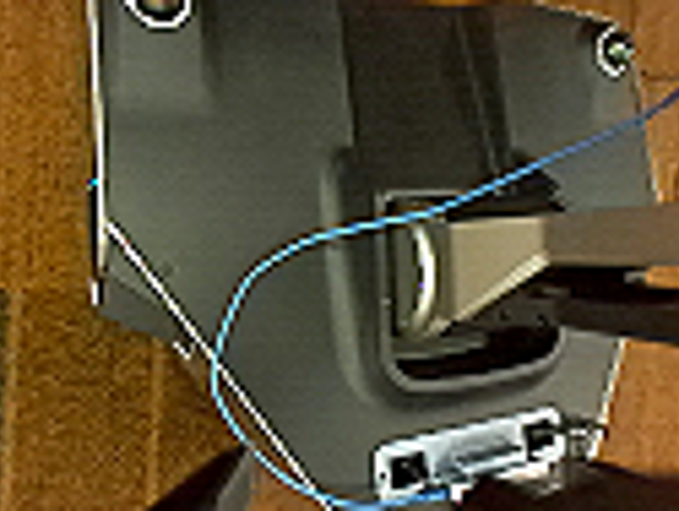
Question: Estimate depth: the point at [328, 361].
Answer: Approximately 0.447 meters.

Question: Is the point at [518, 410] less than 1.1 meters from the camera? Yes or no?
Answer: Yes.

